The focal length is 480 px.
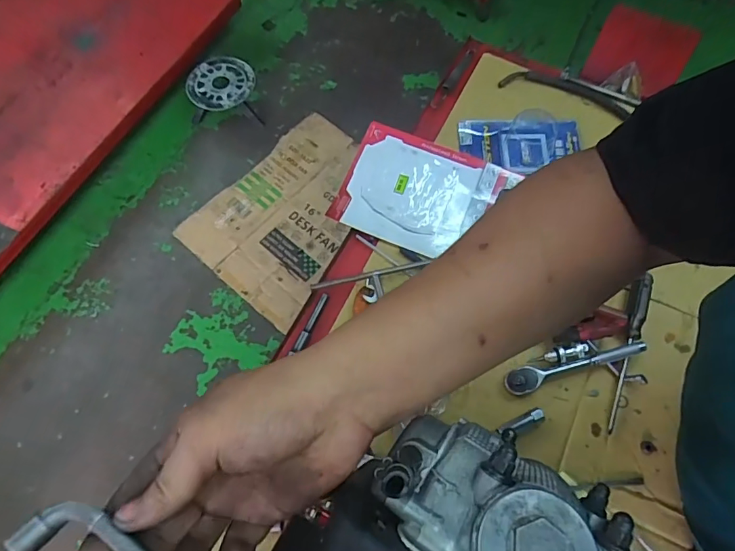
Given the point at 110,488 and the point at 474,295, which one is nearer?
the point at 474,295

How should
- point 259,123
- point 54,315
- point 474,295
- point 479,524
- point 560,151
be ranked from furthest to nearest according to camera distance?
point 259,123 → point 54,315 → point 560,151 → point 474,295 → point 479,524

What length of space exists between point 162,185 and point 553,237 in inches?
62.01

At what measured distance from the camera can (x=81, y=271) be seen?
4.954 feet

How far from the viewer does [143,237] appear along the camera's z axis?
1542 millimetres

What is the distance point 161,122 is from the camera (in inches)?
66.49

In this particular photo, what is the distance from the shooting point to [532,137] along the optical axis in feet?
2.612

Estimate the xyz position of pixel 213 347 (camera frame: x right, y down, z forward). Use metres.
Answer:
(-0.437, 0.206, 1.396)

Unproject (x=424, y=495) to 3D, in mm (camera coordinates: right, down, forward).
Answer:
(29, 111, 241)

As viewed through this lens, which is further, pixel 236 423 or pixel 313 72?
pixel 313 72

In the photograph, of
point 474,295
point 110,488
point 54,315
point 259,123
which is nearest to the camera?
point 474,295

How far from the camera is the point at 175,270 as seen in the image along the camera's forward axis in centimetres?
150.3

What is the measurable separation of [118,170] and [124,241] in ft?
0.879

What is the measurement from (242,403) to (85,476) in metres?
1.347

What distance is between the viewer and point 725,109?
287 mm

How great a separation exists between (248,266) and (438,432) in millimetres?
1266

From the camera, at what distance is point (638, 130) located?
12.11 inches

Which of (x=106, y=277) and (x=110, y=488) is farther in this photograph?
(x=106, y=277)

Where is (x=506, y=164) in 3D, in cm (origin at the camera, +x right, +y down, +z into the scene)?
(23.0, -18.3, 77.7)

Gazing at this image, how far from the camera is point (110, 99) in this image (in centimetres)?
161.1

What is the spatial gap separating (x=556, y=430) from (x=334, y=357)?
0.481 m

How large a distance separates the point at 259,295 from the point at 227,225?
10.70 inches

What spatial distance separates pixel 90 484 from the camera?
1293 mm
